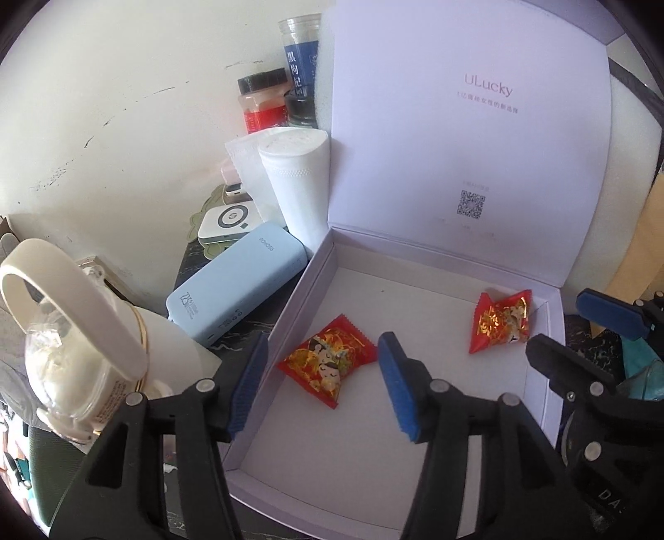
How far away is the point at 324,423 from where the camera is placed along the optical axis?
0.560 ft

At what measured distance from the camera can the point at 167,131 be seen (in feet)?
0.972

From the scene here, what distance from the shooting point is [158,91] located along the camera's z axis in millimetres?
242

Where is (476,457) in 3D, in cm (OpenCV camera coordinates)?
(12.1, 15.1, 13.2)

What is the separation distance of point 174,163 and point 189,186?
0.166 ft

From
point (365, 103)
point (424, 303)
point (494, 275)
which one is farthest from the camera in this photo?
point (424, 303)

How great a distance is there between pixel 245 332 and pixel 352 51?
0.841 ft

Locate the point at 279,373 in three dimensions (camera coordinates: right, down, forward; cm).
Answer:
(-3.4, 8.3, 18.4)

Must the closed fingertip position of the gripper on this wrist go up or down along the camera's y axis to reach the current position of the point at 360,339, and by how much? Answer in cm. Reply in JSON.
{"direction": "down", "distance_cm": 2.4}

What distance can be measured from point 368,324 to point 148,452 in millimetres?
195

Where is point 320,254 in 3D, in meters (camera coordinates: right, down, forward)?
(-0.002, -0.010, 0.211)

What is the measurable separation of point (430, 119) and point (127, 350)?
21.3 centimetres

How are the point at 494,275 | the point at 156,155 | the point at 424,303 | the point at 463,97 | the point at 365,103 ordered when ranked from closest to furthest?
the point at 463,97 → the point at 365,103 → the point at 494,275 → the point at 424,303 → the point at 156,155

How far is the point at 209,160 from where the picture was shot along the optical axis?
35.0 cm

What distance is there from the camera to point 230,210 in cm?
31.2

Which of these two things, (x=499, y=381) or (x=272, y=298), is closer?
(x=499, y=381)

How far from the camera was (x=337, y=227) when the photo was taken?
0.217 meters

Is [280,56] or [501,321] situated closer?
[501,321]

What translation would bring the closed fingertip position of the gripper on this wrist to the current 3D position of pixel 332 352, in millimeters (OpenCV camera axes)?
(7, 28, 51)

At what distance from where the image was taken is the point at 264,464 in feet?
0.500

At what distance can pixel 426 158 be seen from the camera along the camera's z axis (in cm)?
15.6

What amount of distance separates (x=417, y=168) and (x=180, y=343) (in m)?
0.192

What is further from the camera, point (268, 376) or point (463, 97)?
point (268, 376)

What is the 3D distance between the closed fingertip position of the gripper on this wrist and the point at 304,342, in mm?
68

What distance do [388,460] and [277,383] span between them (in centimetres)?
10.8

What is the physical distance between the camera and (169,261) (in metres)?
0.530

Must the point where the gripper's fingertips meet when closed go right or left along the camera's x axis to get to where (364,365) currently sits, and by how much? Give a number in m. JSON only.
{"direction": "right", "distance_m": 0.033}
